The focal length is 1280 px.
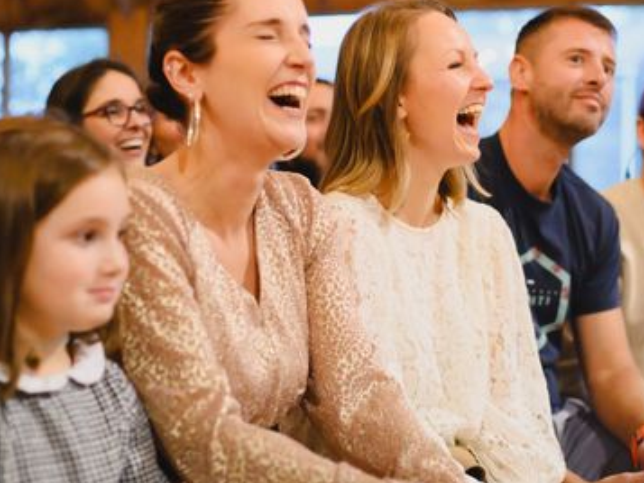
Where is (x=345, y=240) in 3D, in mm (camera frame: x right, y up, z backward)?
(39, 1, -2133)

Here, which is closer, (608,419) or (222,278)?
(222,278)

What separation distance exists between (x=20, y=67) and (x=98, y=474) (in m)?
7.93

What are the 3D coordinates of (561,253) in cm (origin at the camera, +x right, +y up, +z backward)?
(54, -3, -285)

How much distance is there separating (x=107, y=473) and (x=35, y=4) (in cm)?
788

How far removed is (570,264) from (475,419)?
2.35 feet

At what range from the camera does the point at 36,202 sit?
4.96 feet

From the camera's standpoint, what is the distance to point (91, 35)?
9.05 m

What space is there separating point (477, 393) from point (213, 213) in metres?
0.64

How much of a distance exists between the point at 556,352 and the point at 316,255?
1.06 meters

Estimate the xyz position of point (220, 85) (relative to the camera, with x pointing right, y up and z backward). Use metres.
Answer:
(-0.15, 0.23, -1.94)

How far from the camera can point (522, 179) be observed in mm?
2903

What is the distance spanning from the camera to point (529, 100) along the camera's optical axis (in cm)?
296

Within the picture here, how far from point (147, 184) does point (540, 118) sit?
130 centimetres

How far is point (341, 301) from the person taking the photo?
2.00 meters

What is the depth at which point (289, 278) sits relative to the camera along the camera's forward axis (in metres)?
1.98

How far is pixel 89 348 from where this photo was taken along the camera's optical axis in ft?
5.33

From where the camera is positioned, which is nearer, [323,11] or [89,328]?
[89,328]

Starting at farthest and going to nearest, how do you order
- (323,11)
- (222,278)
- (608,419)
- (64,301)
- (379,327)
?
(323,11) > (608,419) > (379,327) > (222,278) > (64,301)

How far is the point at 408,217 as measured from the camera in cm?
239

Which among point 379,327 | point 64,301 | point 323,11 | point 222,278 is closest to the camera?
point 64,301

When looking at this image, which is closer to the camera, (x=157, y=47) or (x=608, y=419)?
(x=157, y=47)

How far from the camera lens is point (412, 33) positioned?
2.38 m
